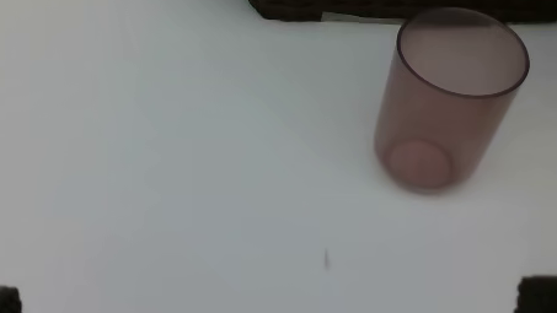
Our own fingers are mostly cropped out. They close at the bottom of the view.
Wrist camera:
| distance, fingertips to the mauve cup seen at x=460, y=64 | 32.7cm. |
